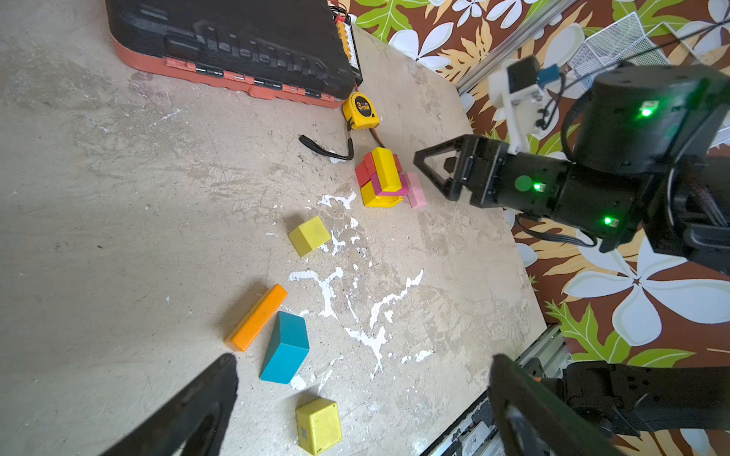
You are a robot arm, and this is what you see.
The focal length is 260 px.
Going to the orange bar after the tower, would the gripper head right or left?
left
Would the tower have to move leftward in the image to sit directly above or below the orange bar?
yes
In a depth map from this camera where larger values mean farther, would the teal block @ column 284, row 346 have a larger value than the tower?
no
